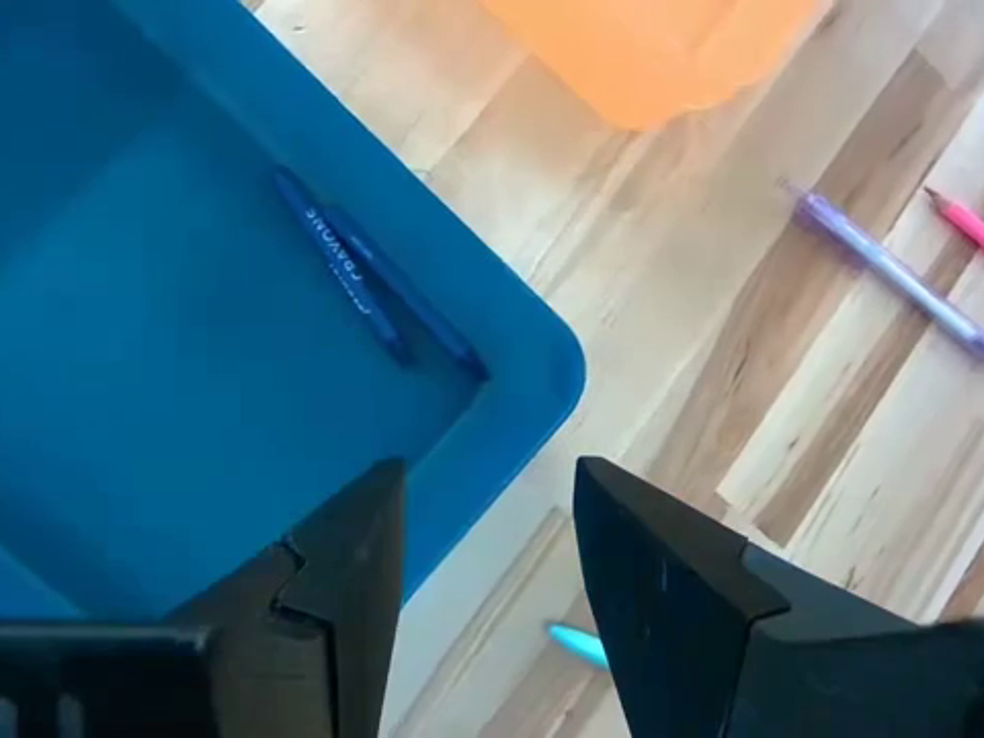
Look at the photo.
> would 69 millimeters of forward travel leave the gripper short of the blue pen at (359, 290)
Yes.
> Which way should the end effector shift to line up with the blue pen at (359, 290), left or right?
left
